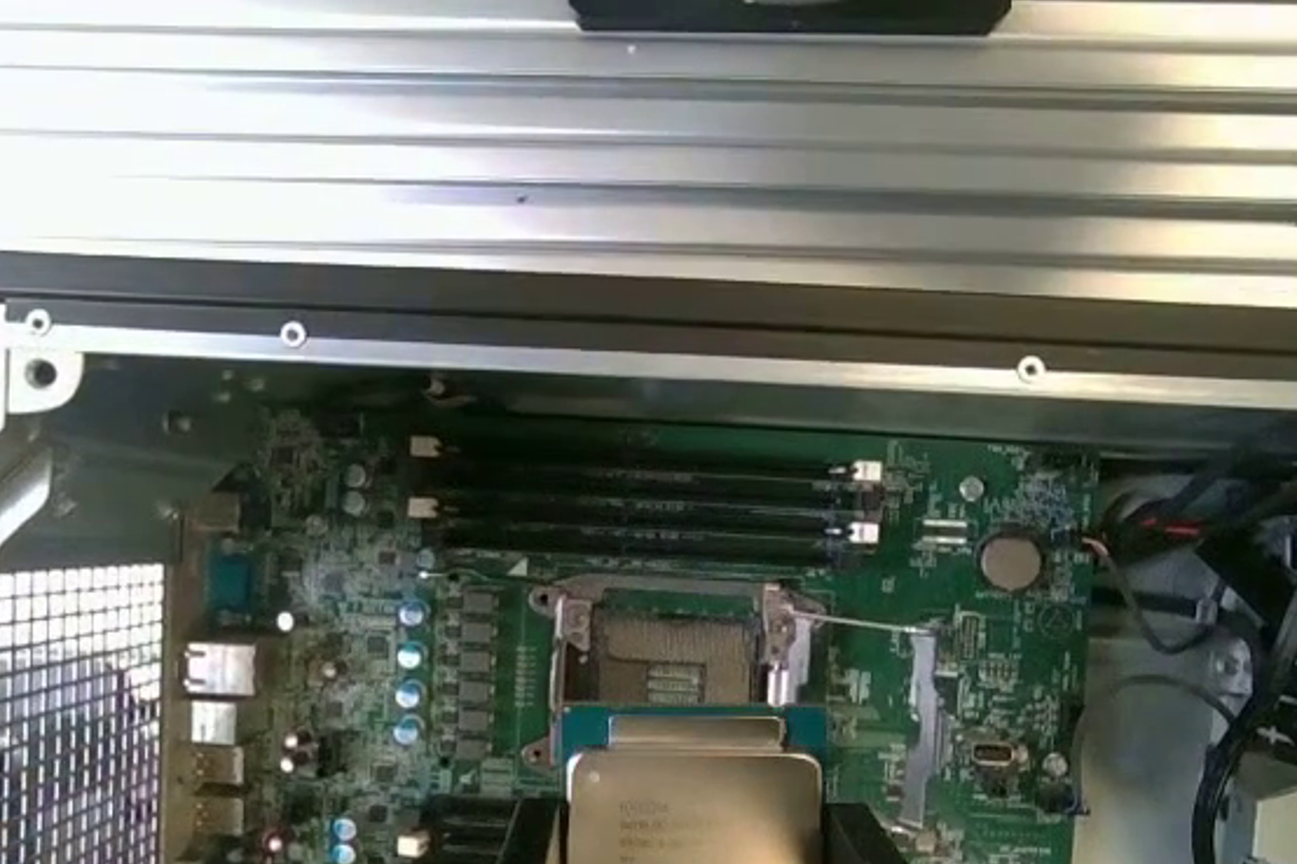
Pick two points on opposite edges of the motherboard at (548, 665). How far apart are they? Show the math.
Physical span ≈ 30.6 cm
Edge pixels: (185, 658), (1082, 677)
Apparent span = sqrt((1082 - 185)^2 + (677 - 658)^2) = 897 px
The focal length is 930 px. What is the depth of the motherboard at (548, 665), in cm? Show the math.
Depth = focal length * physical span / apparent span = 930 * 30.6 / 897 = 31.7 cm
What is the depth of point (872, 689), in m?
0.325
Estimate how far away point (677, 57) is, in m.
0.341
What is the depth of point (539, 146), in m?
0.343
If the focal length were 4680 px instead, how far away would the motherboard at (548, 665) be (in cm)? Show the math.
Depth = focal length * physical span / apparent span = 4680 * 30.6 / 897 = 159.7 cm
